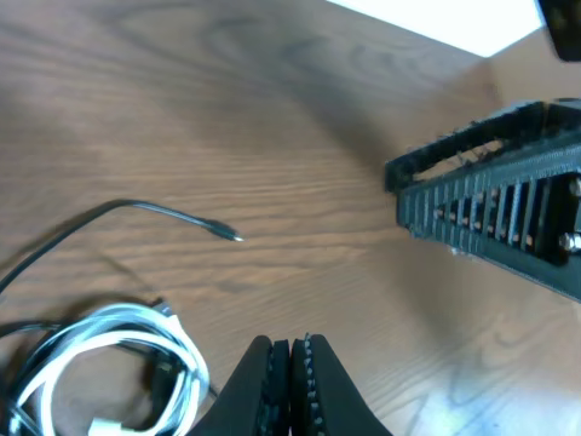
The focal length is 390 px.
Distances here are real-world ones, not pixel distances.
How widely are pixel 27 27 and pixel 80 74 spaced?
0.045 m

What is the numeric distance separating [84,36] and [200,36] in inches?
4.43

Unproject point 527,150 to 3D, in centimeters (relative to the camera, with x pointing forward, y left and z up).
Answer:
(14.0, -8.5, 2.4)

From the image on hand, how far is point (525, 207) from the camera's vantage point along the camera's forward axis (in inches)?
5.71

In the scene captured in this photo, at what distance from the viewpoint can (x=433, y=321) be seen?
0.513m

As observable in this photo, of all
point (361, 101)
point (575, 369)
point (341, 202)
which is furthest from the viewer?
point (575, 369)

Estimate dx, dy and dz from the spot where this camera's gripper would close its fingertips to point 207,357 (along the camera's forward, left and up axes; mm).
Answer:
(209, 63, -75)

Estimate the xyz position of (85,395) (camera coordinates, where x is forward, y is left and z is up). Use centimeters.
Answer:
(24.6, 13.0, -11.2)

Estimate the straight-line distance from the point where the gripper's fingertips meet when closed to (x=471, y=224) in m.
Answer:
0.096

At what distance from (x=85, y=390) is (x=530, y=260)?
10.22 inches

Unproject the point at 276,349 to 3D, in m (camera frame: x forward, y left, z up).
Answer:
(0.088, 0.003, -0.029)

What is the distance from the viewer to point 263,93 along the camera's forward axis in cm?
42.0

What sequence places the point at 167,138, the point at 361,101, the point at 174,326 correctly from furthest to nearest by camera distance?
the point at 361,101, the point at 167,138, the point at 174,326

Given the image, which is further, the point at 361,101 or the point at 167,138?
the point at 361,101

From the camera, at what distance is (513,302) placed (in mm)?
683

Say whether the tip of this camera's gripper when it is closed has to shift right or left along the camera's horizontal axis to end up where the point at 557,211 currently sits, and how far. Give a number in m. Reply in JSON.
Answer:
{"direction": "right", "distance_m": 0.097}

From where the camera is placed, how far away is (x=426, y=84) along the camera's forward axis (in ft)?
2.266

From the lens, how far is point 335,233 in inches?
17.12

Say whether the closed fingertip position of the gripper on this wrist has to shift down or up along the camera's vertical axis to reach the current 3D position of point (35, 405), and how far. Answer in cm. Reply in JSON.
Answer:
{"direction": "down", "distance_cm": 7.5}

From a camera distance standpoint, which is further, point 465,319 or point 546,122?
point 465,319

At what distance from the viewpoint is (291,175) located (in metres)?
0.415

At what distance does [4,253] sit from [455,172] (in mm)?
257

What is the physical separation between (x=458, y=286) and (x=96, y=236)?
0.494 meters

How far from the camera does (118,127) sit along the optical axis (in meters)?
0.307

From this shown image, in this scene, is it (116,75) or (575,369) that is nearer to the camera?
(116,75)

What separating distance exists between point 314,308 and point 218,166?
0.164m

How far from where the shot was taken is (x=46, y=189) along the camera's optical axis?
0.862 feet
